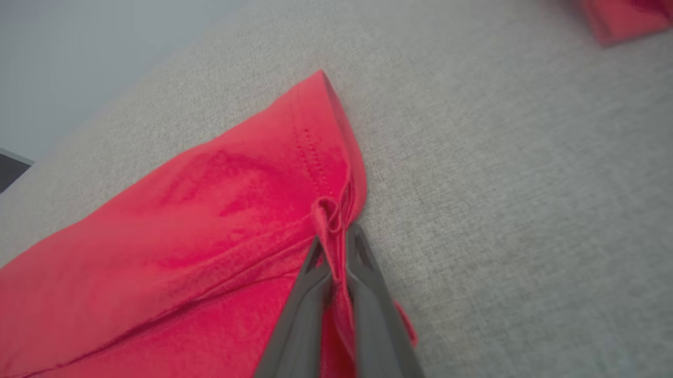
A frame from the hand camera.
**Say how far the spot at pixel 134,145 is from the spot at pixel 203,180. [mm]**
~121 mm

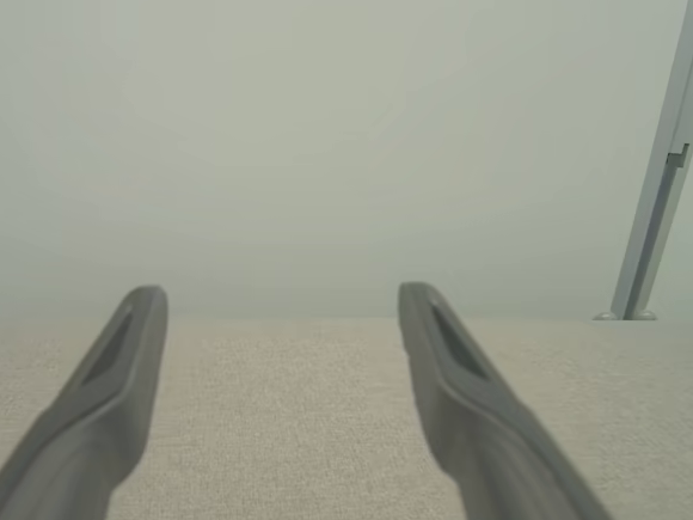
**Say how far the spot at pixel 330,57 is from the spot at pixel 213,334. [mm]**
~424 mm

